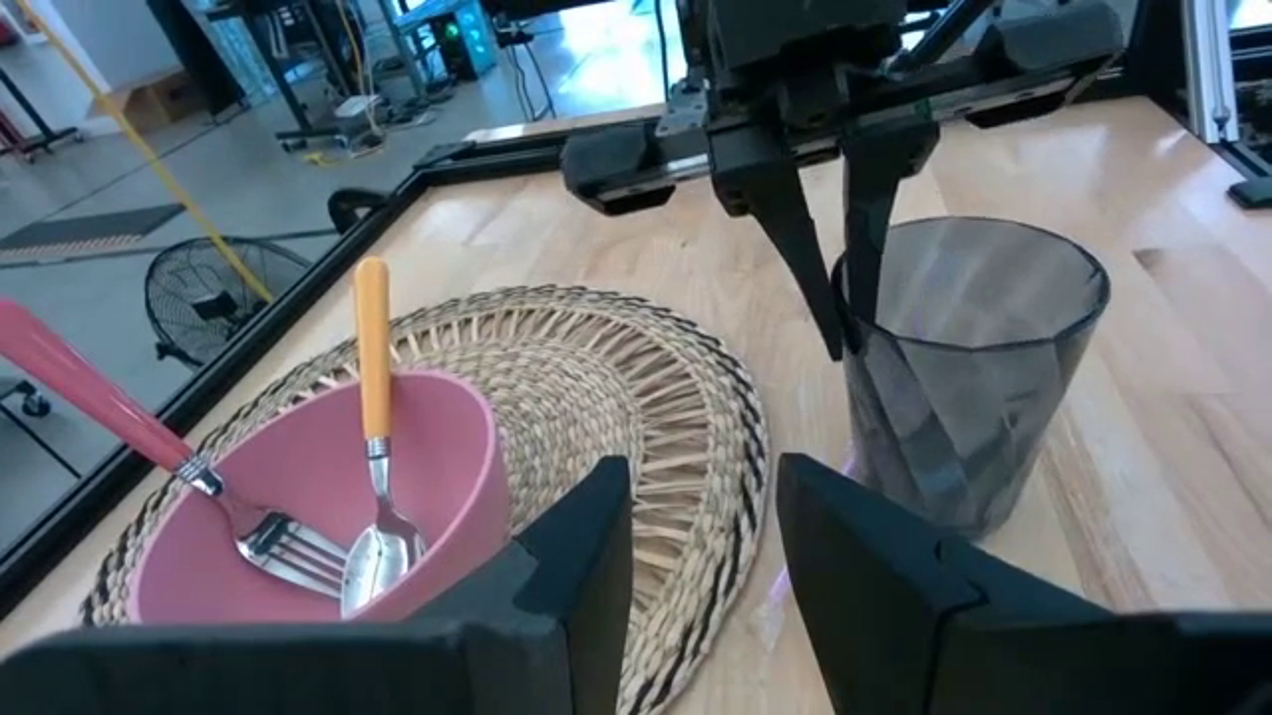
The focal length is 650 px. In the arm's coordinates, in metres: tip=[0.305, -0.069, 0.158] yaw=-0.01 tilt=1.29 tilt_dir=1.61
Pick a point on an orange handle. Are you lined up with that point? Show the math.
Orange handle: at (372, 378)
Where the gripper would land, going straight down: below the image
Offset right in the image ~ -0.156 m
Offset up in the image ~ 0.166 m
Image right, in the arm's axes = (cos(yaw), sin(yaw)) = (cos(-0.01), sin(-0.01)) = (1.000, -0.010)
Image up, in the arm's axes = (-sin(yaw), cos(yaw)) = (0.010, 1.000)
Move = offset right * image right + offset up * image up = -0.156 * (1.000, -0.010) + 0.166 * (0.010, 1.000) = (-0.154, 0.168) m
Target = tip + move = (0.305, -0.069) + (-0.154, 0.168) = (0.151, 0.099) m
Distance to move = sqrt((-0.154)**2 + 0.168**2) = 0.228 m
Lined up (within 0.02 m)? 0.228 >= 0.02, so no
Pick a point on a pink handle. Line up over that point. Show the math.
Pink handle: at (120, 426)
Where the gripper would land, going straight down: below the image
Offset right in the image ~ -0.246 m
Offset up in the image ~ 0.125 m
Image right, in the arm's axes = (cos(yaw), sin(yaw)) = (cos(-0.01), sin(-0.01)) = (1.000, -0.010)
Image up, in the arm's axes = (-sin(yaw), cos(yaw)) = (0.010, 1.000)
Move = offset right * image right + offset up * image up = -0.246 * (1.000, -0.010) + 0.125 * (0.010, 1.000) = (-0.245, 0.127) m
Target = tip + move = (0.305, -0.069) + (-0.245, 0.127) = (0.060, 0.058) m
Distance to move = sqrt((-0.245)**2 + 0.127**2) = 0.276 m
Already lined up (within 0.02 m)? 0.276 >= 0.02, so no
